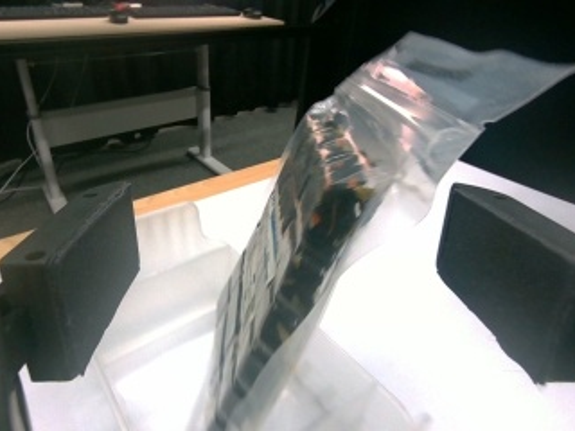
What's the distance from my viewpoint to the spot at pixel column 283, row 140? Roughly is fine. The depth is 2.4 meters.
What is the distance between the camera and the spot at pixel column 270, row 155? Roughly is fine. The depth is 2.2 meters.
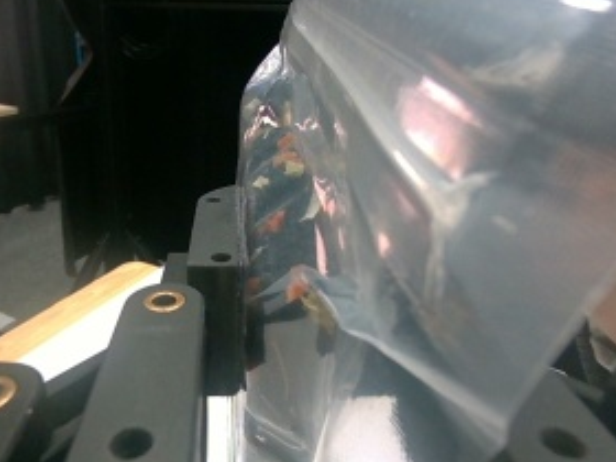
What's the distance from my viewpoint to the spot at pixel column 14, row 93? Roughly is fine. The depth is 2.2 meters.
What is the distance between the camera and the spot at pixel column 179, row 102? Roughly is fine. The depth is 1.4 meters.
